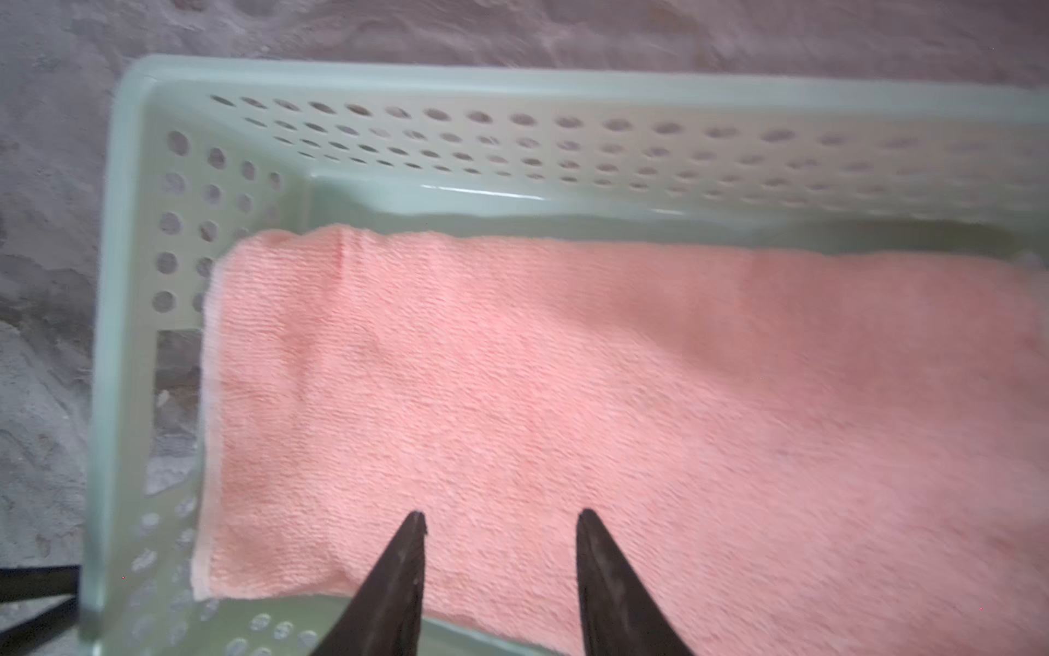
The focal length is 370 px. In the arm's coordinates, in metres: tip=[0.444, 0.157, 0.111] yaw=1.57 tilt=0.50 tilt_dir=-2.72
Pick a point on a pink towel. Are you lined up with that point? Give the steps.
Pink towel: pixel (788, 413)
Going straight down, the gripper lands at: (532, 440)
Offset right in the image ≈ 0.100 m
Offset up in the image ≈ 0.017 m
Image right, in the arm's axes = (cos(yaw), sin(yaw)) = (cos(1.57), sin(1.57)) = (0.001, 1.000)
Image up, in the arm's axes = (-sin(yaw), cos(yaw)) = (-1.000, 0.001)
Move = offset right × image right + offset up × image up = 0.100 × (0.001, 1.000) + 0.017 × (-1.000, 0.001) = (-0.017, 0.100) m
Goal = tip + move = (0.444, 0.157) + (-0.017, 0.100) = (0.427, 0.257) m
Length of the move = √((-0.017)² + 0.100²) = 0.101 m
Lined up (within 0.02 m)? 0.101 ≥ 0.02, so no
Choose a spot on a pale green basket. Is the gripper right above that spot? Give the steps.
Pale green basket: pixel (246, 146)
Going straight down, the gripper lands at: (532, 440)
Offset right in the image ≈ -0.132 m
Offset up in the image ≈ 0.127 m
Image right, in the arm's axes = (cos(yaw), sin(yaw)) = (cos(1.57), sin(1.57)) = (0.001, 1.000)
Image up, in the arm's axes = (-sin(yaw), cos(yaw)) = (-1.000, 0.001)
Move = offset right × image right + offset up × image up = -0.132 × (0.001, 1.000) + 0.127 × (-1.000, 0.001) = (-0.127, -0.132) m
Goal = tip + move = (0.444, 0.157) + (-0.127, -0.132) = (0.317, 0.025) m
Length of the move = √((-0.127)² + (-0.132)²) = 0.183 m
Lined up (within 0.02 m)? 0.183 ≥ 0.02, so no
